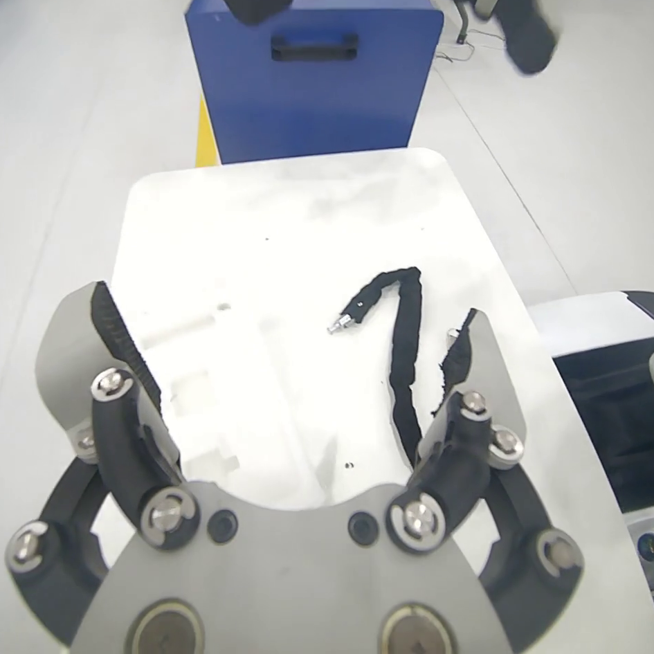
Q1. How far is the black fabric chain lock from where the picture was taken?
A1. 17 inches

